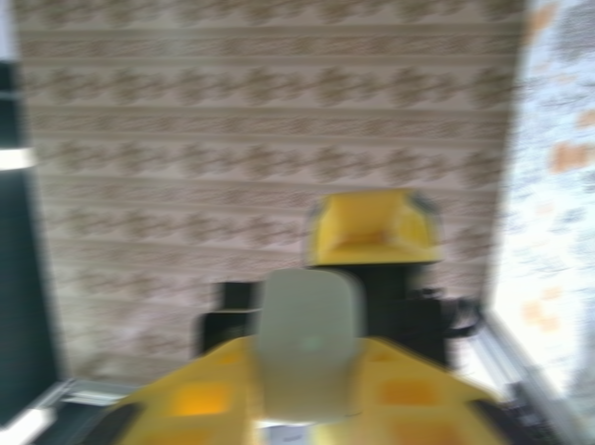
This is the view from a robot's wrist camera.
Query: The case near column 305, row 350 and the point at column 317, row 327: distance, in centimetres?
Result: 0.6 centimetres.
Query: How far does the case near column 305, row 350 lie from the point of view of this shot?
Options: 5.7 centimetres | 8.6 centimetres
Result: 8.6 centimetres
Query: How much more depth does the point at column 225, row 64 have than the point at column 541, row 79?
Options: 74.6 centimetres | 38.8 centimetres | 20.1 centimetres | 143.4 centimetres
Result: 20.1 centimetres
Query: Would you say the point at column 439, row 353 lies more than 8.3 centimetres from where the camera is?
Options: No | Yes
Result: Yes
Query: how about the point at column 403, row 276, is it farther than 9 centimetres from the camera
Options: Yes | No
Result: Yes
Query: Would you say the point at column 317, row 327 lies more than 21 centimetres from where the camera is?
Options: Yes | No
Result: No
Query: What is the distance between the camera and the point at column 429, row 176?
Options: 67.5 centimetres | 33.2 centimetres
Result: 67.5 centimetres
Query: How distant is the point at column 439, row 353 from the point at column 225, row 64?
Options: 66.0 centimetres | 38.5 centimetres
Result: 66.0 centimetres
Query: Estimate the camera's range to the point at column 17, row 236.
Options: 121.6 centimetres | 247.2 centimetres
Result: 247.2 centimetres
